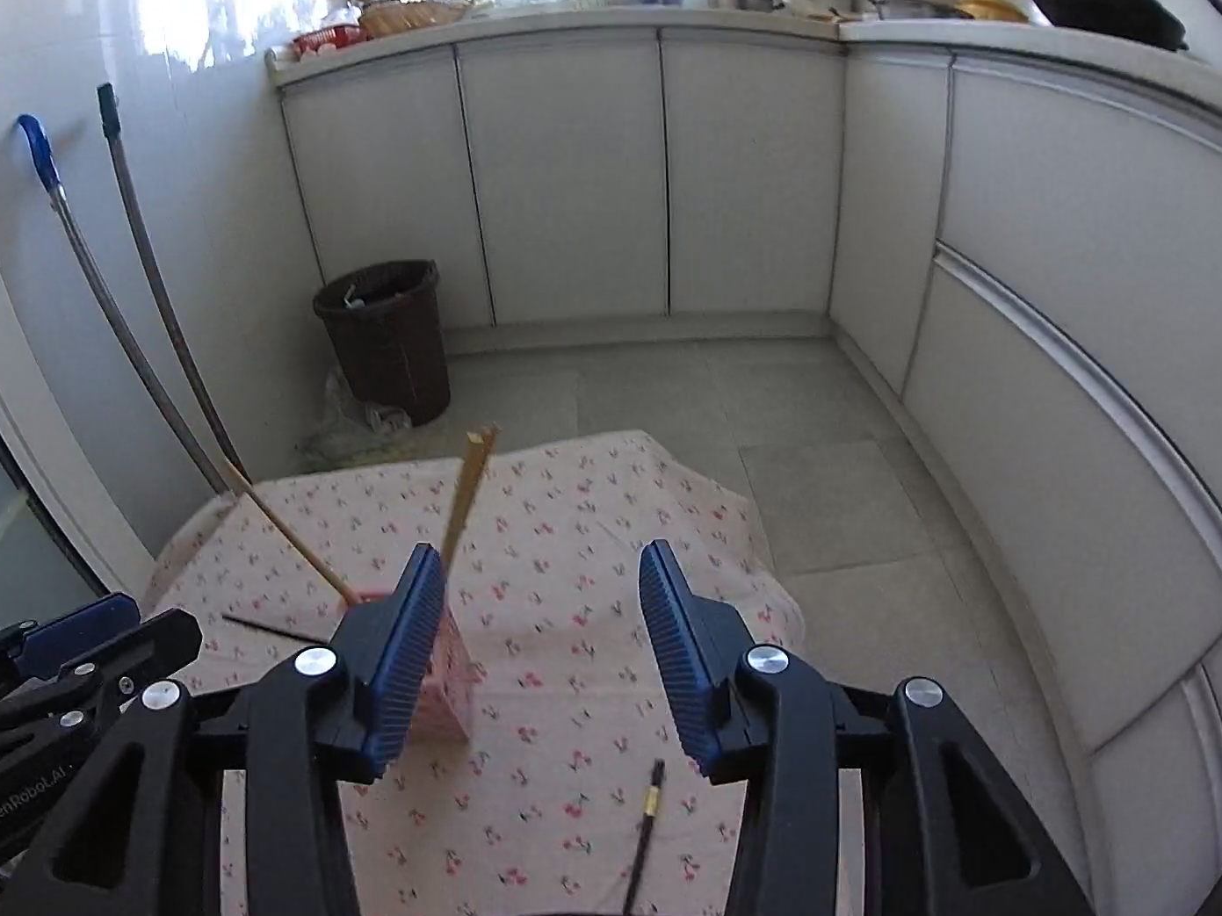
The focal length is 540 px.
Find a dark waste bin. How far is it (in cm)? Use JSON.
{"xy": [379, 313], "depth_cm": 92.0}
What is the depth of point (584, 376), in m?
1.204
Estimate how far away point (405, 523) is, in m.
0.512
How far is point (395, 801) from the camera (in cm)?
29.9
